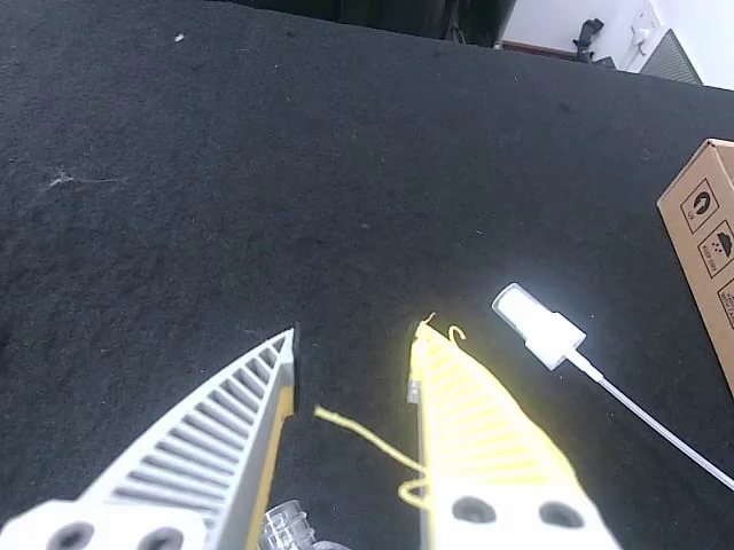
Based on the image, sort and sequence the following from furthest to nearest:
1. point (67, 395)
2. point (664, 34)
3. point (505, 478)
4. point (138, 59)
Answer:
point (664, 34) → point (138, 59) → point (67, 395) → point (505, 478)

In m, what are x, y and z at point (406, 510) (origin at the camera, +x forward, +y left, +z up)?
(0.204, -0.021, -0.095)

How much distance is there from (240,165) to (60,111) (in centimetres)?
11.5

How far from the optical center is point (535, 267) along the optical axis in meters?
0.29

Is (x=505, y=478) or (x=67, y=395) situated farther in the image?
(x=67, y=395)

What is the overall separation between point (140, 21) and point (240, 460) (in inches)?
15.33

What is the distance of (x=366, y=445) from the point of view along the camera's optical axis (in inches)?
8.56

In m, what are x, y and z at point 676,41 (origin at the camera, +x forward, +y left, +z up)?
(1.206, -0.749, 0.524)

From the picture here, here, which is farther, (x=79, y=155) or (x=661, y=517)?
(x=79, y=155)

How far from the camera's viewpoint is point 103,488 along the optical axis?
0.08m

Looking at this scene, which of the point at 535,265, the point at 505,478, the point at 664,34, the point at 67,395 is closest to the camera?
the point at 505,478

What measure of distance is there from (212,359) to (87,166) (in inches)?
5.55

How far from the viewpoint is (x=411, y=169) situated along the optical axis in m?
0.33

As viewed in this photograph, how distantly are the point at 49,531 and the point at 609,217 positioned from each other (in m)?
0.33

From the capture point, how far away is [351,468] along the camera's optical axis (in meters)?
0.21

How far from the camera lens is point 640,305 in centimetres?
28.4

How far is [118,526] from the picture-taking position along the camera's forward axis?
0.07 meters

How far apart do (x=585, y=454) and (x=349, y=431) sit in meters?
0.10

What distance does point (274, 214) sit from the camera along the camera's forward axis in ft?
0.94

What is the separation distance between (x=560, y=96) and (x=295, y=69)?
200mm

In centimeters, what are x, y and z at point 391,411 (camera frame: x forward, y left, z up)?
(22.7, -1.7, -6.3)

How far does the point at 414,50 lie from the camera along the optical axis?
40.9cm
